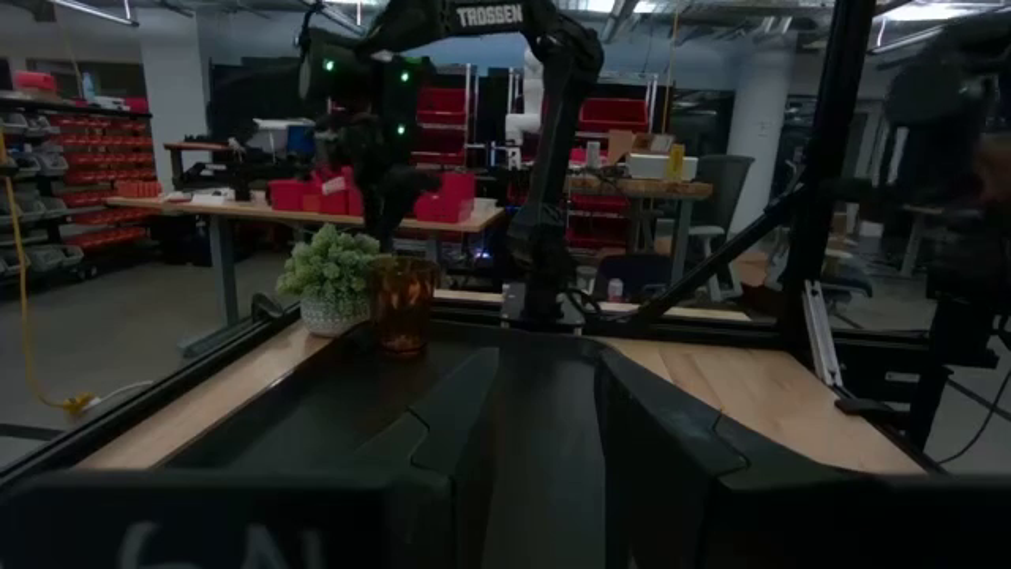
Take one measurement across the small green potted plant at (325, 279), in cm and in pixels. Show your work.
Real span ≈ 15.2 cm
Opposite edges: (317, 334), (334, 226)
Span in pixels = √((334 - 317)² + (334 - 226)²) = 109 px
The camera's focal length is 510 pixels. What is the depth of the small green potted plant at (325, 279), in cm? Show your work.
Depth = focal length × real span / span in pixels = 510 × 15.2 / 109 = 71.1 cm
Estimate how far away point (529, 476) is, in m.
0.448
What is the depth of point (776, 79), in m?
4.636
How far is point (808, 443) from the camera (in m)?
0.503
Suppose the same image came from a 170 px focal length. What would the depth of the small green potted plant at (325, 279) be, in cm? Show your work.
Depth = focal length × real span / span in pixels = 170 × 15.2 / 109 = 23.7 cm
